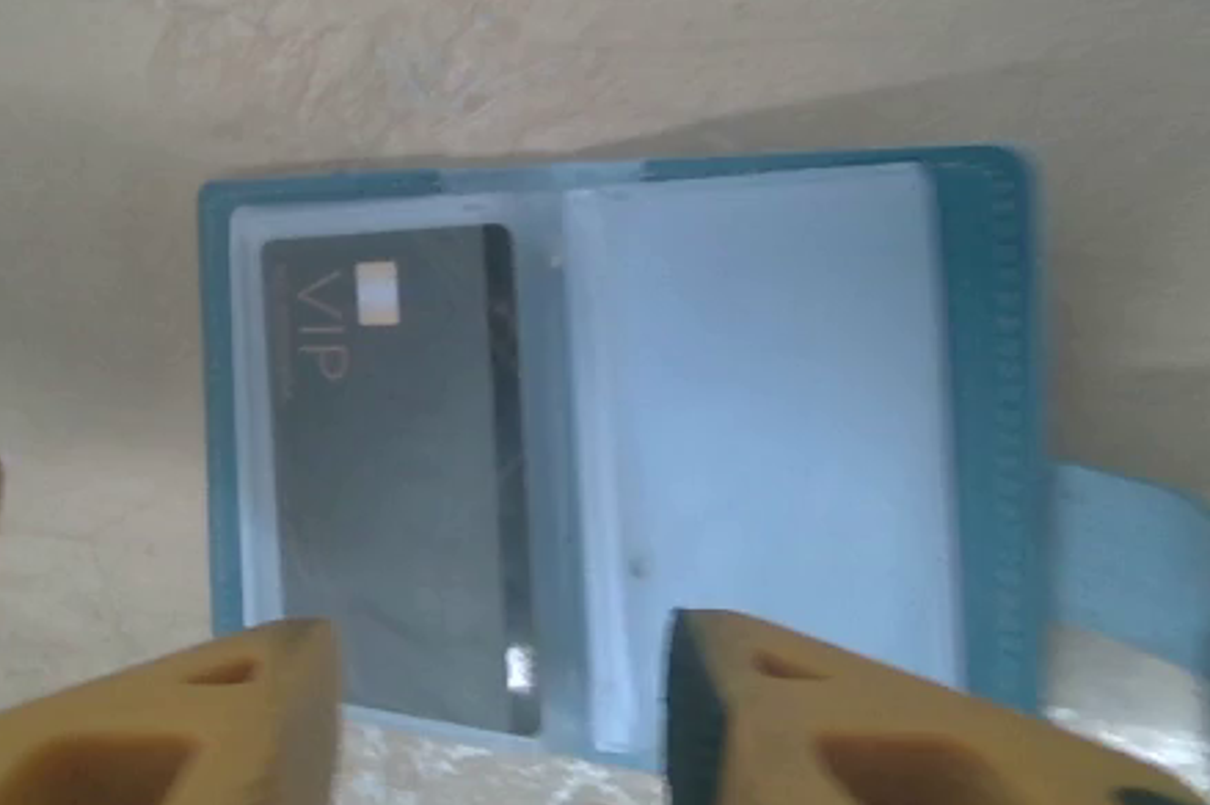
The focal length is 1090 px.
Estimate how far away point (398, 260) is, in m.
0.188
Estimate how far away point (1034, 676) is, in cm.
14.3
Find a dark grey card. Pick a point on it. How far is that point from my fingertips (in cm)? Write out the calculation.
Where the fingertips would meet: pixel (508, 663), depth ≈ 9.4 cm
Dark grey card: pixel (392, 326), depth ≈ 19.0 cm
Forward = object depth − fingertip depth = 19.0 − 9.4 = 9.6 cm
Right of the fingertips ≈ -1.9 cm
Down from the fingertips ≈ -2.4 cm
Total distance = √(forward² + right² + down²) = √(9.6² + (-1.9)² + (-2.4)²) = 10.1 cm
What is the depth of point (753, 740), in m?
0.069
